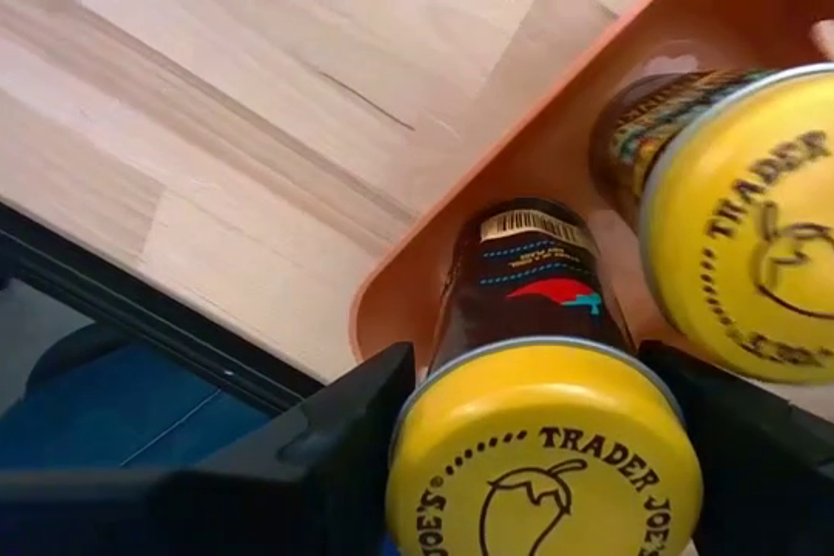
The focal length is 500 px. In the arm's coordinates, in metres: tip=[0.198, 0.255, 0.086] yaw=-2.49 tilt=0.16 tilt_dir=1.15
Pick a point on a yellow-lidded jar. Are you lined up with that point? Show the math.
Yellow-lidded jar: at (544, 448)
Spot straight below the gripper: (533, 362)
Error right in the image ≈ 0.003 m
Error up in the image ≈ 0.011 m, after correcting for the viewing angle (in raw pixels, the point is below the landing spot)
Image right, in the arm's axes = (cos(yaw), sin(yaw)) = (cos(-2.49), sin(-2.49)) = (-0.795, -0.606)
Image up, in the arm's axes = (-sin(yaw), cos(yaw)) = (0.606, -0.795)
Move = error right × image right + error up × image up = 0.003 × (-0.795, -0.606) + 0.011 × (0.606, -0.795) = (0.004, -0.011) m
Target = tip + move = (0.198, 0.255) + (0.004, -0.011) = (0.202, 0.244) m
Distance to move = √(0.004² + (-0.011)²) = 0.012 m
Lined up (within 0.02 m)? 0.012 < 0.02, so yes
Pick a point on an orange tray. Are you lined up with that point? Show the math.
Orange tray: at (505, 156)
Spot straight below the gripper: (533, 362)
Error right in the image ≈ -0.015 m
Error up in the image ≈ 0.028 m
Image right, in the arm's axes = (cos(yaw), sin(yaw)) = (cos(-2.49), sin(-2.49)) = (-0.795, -0.606)
Image up, in the arm's axes = (-sin(yaw), cos(yaw)) = (0.606, -0.795)
Move = error right × image right + error up × image up = -0.015 × (-0.795, -0.606) + 0.028 × (0.606, -0.795) = (0.029, -0.013) m
Target = tip + move = (0.198, 0.255) + (0.029, -0.013) = (0.227, 0.242) m
Distance to move = √(0.029² + (-0.013)²) = 0.032 m
Lined up (within 0.02 m)? 0.032 ≥ 0.02, so no
